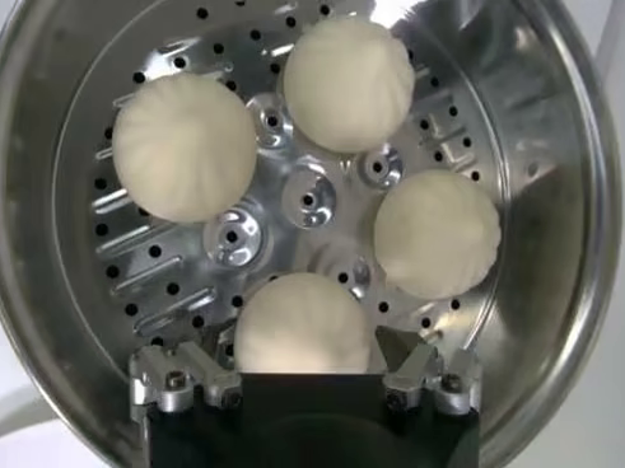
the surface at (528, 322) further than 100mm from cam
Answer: yes
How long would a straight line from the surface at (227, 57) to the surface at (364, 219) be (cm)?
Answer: roughly 12.7cm
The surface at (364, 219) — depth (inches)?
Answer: Estimated at 10.2in.
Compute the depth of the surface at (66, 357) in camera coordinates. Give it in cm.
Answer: Approximately 15.7cm.
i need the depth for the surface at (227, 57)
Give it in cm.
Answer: Around 24.2cm.
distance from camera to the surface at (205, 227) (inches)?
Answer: That's 9.0in.
